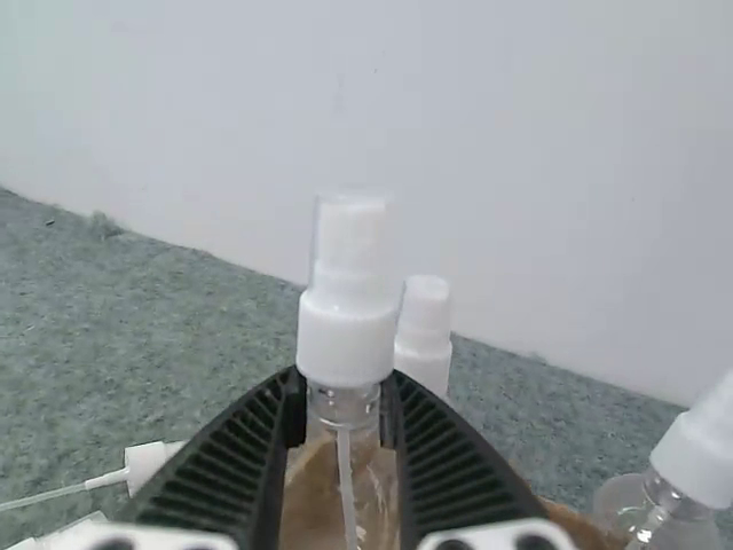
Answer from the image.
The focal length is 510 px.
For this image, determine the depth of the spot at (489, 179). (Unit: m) About 0.362 metres
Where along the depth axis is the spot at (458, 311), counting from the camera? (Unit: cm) About 41.2 centimetres
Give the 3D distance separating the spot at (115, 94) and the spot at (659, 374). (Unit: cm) About 49.5 centimetres
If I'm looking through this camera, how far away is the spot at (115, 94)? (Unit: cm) About 45.3 centimetres
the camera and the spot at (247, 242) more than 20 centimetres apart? Yes
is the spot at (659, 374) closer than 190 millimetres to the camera No
